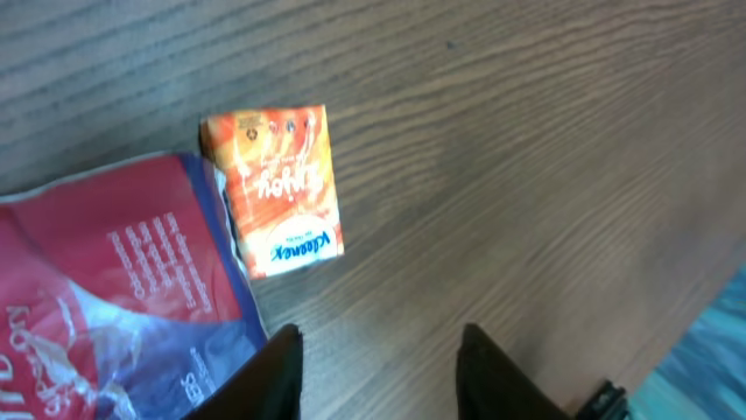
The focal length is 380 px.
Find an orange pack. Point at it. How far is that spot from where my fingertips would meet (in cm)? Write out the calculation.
Where the fingertips would meet: at (370, 345), depth ~ 9.5 cm
Orange pack: at (268, 146), depth ~ 16.3 cm
Ahead = object depth - fingertip depth = 16.3 - 9.5 = 6.8 cm
Right of the fingertips ~ -4.5 cm
Down from the fingertips ~ -6.2 cm
Total distance = sqrt(ahead**2 + right**2 + down**2) = sqrt(6.8**2 + (-4.5)**2 + (-6.2)**2) = 10.2 cm
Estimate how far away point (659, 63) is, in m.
0.369
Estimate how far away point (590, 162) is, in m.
0.335
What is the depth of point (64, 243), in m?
0.112
